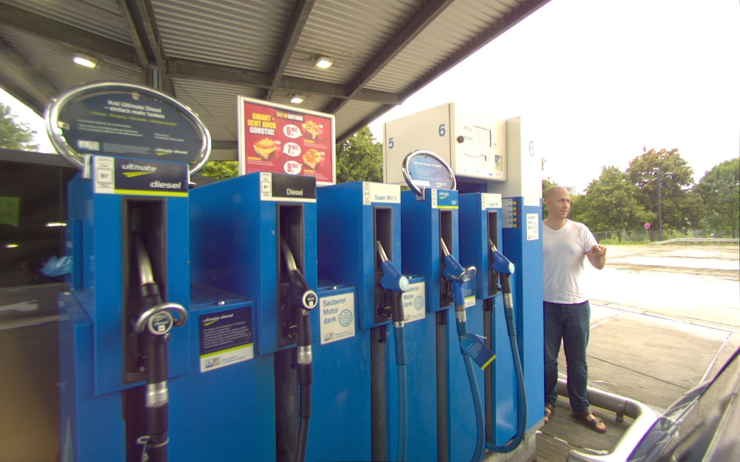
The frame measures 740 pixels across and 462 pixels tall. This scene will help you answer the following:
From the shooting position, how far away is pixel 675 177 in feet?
161

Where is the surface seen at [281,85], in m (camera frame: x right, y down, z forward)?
(-0.32, -0.52, 1.47)

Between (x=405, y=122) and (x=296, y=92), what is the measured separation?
2.83 ft

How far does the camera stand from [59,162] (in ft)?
6.28

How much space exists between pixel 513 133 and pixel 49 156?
2.50 meters

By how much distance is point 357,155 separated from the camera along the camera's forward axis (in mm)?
1558

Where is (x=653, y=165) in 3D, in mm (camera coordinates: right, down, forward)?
(37563, -7675, 49744)

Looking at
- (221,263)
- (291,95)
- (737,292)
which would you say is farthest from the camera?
(737,292)

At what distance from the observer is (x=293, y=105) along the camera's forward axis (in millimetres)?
1554

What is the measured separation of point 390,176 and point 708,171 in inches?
2689

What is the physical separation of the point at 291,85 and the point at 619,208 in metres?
57.5

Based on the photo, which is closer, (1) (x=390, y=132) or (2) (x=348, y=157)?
(2) (x=348, y=157)

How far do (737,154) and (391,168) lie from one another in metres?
69.1

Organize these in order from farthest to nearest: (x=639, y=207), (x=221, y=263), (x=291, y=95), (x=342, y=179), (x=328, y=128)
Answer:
(x=639, y=207) > (x=221, y=263) > (x=342, y=179) > (x=328, y=128) > (x=291, y=95)

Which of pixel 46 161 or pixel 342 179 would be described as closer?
pixel 342 179

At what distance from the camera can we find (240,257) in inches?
94.6

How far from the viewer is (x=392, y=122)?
217 cm

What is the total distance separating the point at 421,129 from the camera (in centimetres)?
202

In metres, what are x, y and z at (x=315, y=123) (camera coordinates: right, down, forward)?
(-0.20, -0.40, 1.52)

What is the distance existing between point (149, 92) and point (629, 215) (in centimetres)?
5814

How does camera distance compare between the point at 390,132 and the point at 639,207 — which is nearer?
the point at 390,132

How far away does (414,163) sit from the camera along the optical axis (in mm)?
1757

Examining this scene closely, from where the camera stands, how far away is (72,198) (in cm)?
188
